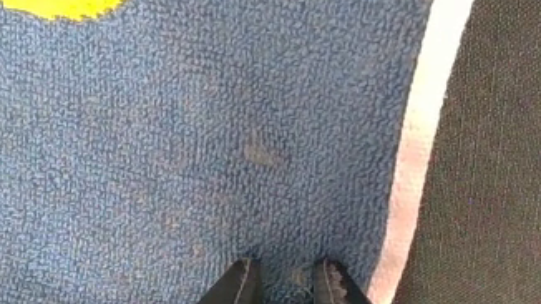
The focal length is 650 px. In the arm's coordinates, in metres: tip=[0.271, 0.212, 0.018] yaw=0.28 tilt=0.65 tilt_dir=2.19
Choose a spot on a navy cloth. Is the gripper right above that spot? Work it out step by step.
Navy cloth: at (97, 105)
Going straight down, the gripper lands at: (285, 282)
Error right in the picture ≈ -0.037 m
Error up in the picture ≈ 0.040 m
Picture right, in the arm's axes = (cos(yaw), sin(yaw)) = (cos(0.28), sin(0.28)) = (0.961, 0.276)
Picture up, in the arm's axes = (-sin(yaw), cos(yaw)) = (-0.276, 0.961)
Move = error right · picture right + error up · picture up = -0.037 · (0.961, 0.276) + 0.040 · (-0.276, 0.961) = (-0.047, 0.028) m
New position = tip + move = (0.271, 0.212) + (-0.047, 0.028) = (0.224, 0.240) m
Length of the move = √((-0.047)² + 0.028²) = 0.055 m
Lined up (within 0.02 m)? 0.055 ≥ 0.02, so no
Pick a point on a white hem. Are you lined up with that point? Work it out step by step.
White hem: at (437, 88)
Going straight down, the gripper lands at: (285, 282)
Error right in the picture ≈ 0.031 m
Error up in the picture ≈ 0.044 m
Picture right, in the arm's axes = (cos(yaw), sin(yaw)) = (cos(0.28), sin(0.28)) = (0.961, 0.276)
Picture up, in the arm's axes = (-sin(yaw), cos(yaw)) = (-0.276, 0.961)
Move = error right · picture right + error up · picture up = 0.031 · (0.961, 0.276) + 0.044 · (-0.276, 0.961) = (0.018, 0.051) m
New position = tip + move = (0.271, 0.212) + (0.018, 0.051) = (0.289, 0.263) m
Length of the move = √(0.018² + 0.051²) = 0.054 m
Lined up (within 0.02 m)? 0.054 ≥ 0.02, so no
